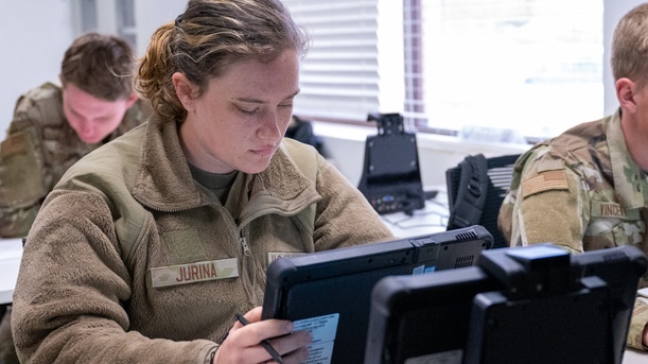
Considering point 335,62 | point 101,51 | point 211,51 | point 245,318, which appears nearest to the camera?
point 245,318

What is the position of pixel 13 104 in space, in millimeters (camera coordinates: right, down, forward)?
(-1597, -397, 5113)

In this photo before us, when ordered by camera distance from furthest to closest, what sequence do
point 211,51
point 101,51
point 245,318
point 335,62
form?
point 335,62 > point 101,51 > point 211,51 > point 245,318

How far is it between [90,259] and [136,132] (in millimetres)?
289

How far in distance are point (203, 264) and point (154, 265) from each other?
8 cm

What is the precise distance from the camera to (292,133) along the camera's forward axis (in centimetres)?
416

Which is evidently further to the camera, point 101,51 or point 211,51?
point 101,51

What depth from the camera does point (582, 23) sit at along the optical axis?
3135 millimetres

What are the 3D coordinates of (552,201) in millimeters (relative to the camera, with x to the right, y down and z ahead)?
(432, 36, 1830)

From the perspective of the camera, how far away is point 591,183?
1.91 metres

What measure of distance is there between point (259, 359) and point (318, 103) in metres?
3.53

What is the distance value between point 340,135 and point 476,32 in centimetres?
97

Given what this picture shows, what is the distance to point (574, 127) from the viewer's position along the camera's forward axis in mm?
2044

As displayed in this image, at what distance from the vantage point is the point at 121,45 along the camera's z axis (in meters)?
3.08

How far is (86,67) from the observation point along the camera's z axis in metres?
3.02

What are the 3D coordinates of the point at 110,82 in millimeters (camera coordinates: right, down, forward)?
(-650, -304, 3019)

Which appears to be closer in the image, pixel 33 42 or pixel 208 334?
pixel 208 334

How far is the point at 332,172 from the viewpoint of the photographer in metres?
1.76

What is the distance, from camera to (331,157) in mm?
4433

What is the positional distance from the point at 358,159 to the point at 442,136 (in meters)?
0.55

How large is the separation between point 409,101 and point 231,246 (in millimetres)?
2551

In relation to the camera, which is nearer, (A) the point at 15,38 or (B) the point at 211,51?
(B) the point at 211,51

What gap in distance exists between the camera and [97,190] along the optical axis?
1.47 meters
